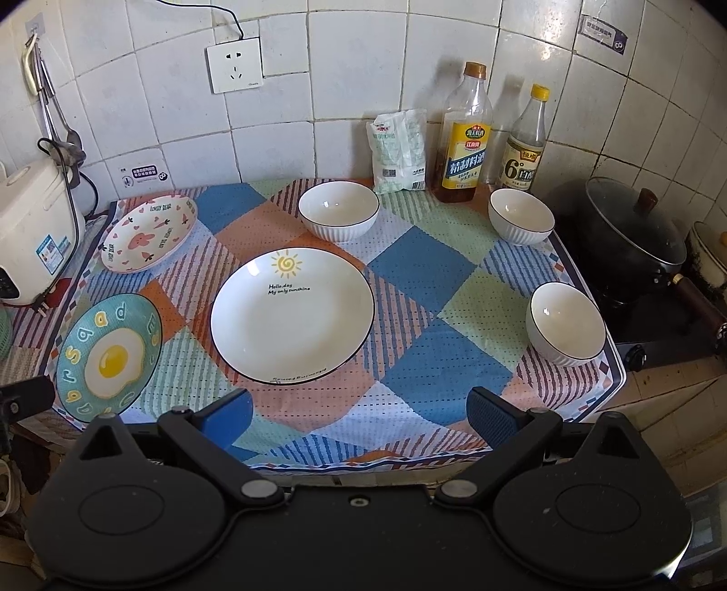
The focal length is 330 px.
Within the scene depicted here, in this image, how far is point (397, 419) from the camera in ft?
1.215

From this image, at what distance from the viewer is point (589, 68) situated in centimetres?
38.5

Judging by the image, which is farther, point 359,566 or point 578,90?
point 578,90

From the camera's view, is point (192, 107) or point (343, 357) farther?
point (192, 107)

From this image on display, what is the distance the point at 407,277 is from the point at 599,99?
1.795ft

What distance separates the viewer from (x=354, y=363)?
397 millimetres

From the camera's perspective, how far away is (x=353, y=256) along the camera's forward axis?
19.55 inches

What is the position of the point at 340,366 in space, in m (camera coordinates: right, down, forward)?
(-0.021, 0.059, 0.393)

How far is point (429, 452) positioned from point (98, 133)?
839 millimetres

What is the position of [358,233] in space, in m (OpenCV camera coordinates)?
(0.000, -0.117, 0.474)

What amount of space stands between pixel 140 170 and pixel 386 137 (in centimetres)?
49.5

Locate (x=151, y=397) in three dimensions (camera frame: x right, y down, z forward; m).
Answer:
(-0.260, 0.102, 0.361)

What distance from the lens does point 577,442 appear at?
78 mm

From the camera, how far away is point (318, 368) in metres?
0.378

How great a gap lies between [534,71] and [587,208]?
0.265 m

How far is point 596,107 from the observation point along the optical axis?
0.450 metres

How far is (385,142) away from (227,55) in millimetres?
307

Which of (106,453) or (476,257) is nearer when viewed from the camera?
(106,453)

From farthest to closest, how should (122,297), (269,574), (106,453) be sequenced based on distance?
1. (122,297)
2. (106,453)
3. (269,574)

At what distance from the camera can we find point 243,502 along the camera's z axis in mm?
53

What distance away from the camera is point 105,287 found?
466 mm

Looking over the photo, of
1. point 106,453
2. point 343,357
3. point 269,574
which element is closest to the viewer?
point 269,574

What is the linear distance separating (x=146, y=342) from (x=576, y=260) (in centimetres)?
73.0
